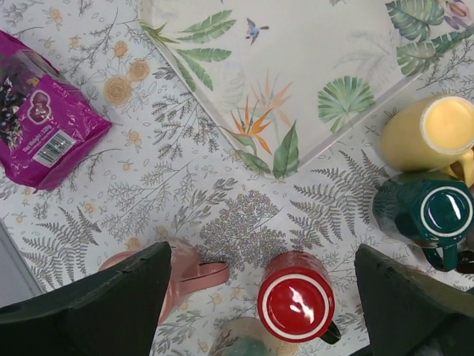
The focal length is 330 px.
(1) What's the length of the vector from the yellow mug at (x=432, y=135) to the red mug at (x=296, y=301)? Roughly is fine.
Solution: Estimated: 0.21 meters.
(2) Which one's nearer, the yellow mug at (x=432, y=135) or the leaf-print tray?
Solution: The yellow mug sits closer.
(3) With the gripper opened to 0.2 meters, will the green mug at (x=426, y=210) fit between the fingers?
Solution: yes
